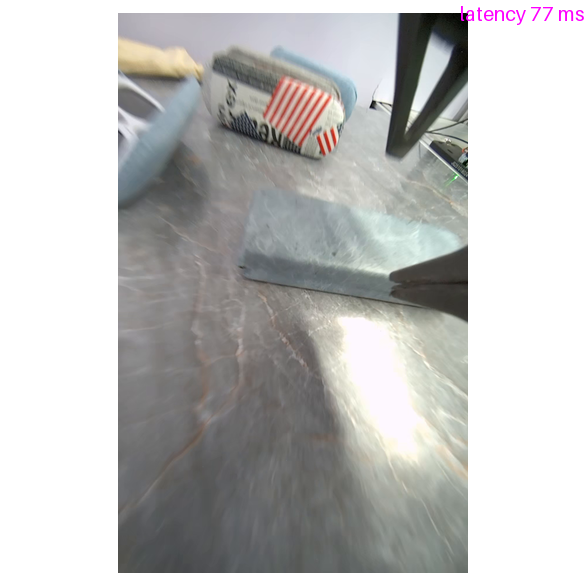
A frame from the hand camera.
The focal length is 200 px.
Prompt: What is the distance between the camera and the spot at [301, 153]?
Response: 252 mm

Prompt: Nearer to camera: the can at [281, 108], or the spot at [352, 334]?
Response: The spot at [352, 334]

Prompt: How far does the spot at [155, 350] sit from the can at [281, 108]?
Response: 271 mm

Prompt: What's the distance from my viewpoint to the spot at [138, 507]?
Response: 76 mm

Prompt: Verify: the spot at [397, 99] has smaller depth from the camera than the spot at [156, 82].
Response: Yes

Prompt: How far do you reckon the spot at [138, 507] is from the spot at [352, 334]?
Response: 123 mm

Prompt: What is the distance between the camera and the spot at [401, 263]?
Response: 129 mm

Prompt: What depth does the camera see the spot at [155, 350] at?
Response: 104 mm

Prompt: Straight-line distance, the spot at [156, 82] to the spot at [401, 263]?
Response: 399 mm

